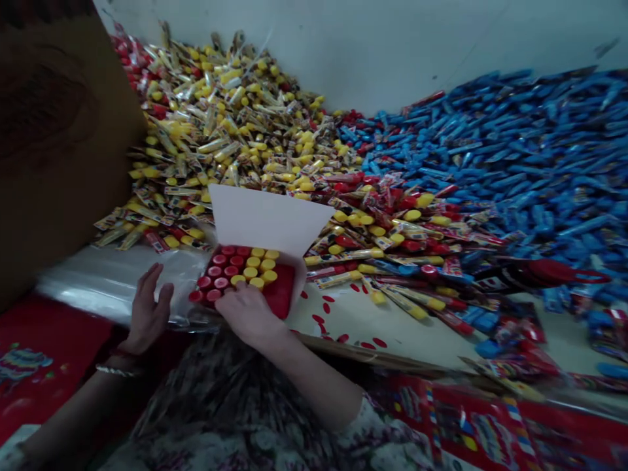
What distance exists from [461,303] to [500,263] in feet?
0.623

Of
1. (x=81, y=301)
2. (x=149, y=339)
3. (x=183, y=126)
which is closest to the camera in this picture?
(x=149, y=339)

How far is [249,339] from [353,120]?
1186 millimetres

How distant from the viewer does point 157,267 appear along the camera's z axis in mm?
297

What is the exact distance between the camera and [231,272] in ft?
1.182

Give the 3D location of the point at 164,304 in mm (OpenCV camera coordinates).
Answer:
(-231, 146, 277)

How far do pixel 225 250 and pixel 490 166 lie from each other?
99.6cm

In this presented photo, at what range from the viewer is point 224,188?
0.824ft

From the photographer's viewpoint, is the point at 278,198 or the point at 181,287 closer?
the point at 278,198

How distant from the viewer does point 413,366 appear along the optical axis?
43.7 centimetres

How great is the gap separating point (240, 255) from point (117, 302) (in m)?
0.283

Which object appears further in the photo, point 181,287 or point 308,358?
point 181,287

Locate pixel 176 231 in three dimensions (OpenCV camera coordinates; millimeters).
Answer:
(-354, -14, 468)

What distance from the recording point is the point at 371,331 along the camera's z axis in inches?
18.67

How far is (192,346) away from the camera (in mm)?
411

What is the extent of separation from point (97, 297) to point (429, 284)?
2.474 feet

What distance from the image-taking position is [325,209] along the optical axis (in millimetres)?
275

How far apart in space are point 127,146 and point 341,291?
730mm

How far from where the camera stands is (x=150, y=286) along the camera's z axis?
0.923ft

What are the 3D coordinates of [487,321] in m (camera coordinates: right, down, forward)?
(0.365, 0.248, 0.550)

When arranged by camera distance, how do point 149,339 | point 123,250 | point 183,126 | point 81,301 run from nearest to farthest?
point 149,339
point 81,301
point 123,250
point 183,126

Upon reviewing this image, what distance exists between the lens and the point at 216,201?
271 millimetres
